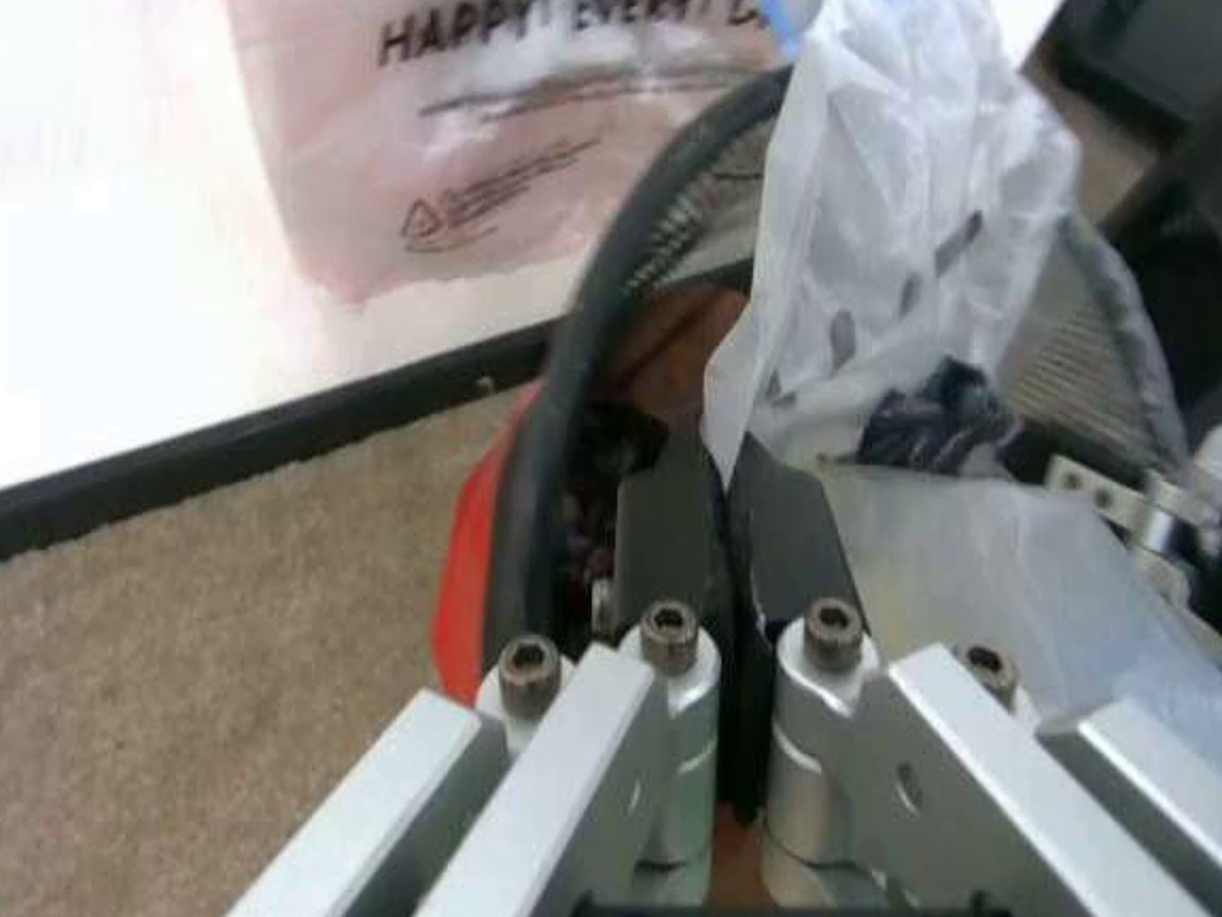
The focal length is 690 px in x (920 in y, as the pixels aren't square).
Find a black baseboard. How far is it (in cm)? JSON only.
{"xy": [41, 512], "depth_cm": 42.1}
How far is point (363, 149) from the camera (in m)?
0.29
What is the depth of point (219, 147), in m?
0.33
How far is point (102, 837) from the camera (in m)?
0.40
